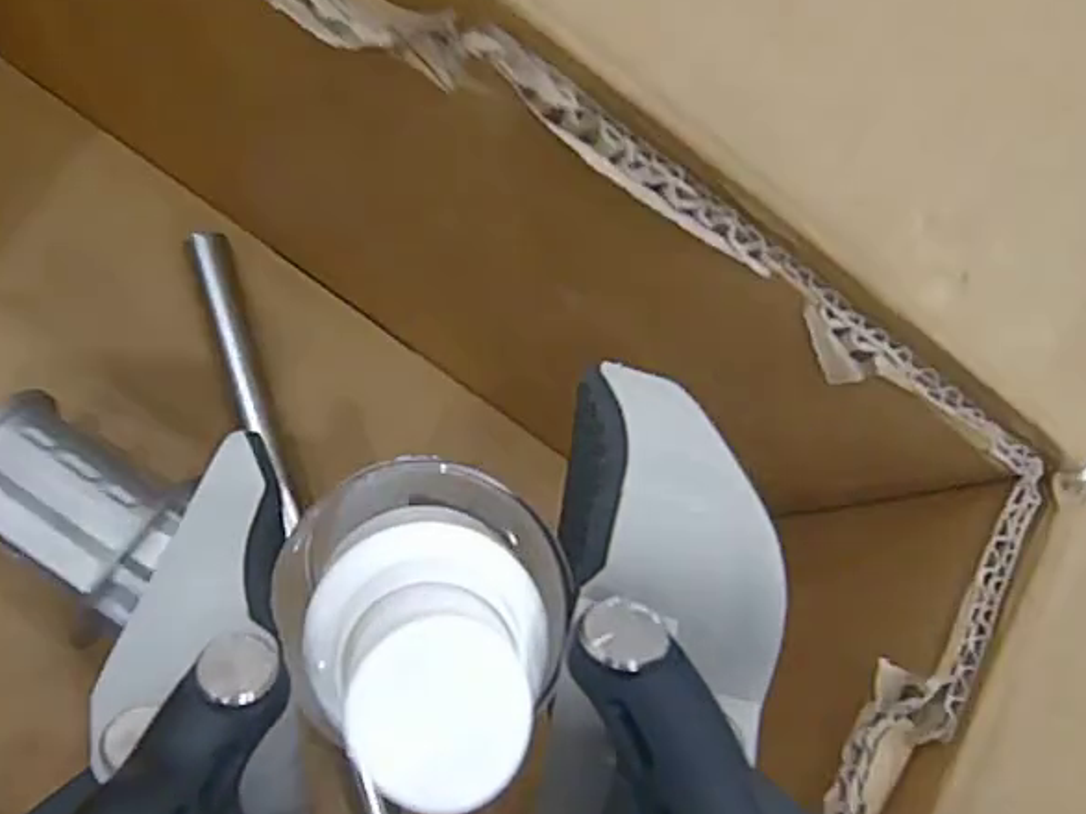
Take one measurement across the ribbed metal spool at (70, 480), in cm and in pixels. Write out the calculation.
Physical span ≈ 3.8 cm
Edges: (23, 560), (97, 436)
Span in the image = √((97 - 23)² + (560 - 436)²) = 144 px
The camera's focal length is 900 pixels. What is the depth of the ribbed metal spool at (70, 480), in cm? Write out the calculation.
Distance = focal length × physical span / span in the image = 900 × 3.8 / 144 = 23.8 cm
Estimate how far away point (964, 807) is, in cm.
16.2
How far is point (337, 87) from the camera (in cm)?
20.5
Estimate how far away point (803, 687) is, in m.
0.21
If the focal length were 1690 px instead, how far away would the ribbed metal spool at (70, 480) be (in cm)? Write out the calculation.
Distance = focal length × physical span / span in the image = 1690 × 3.8 / 144 = 44.6 cm
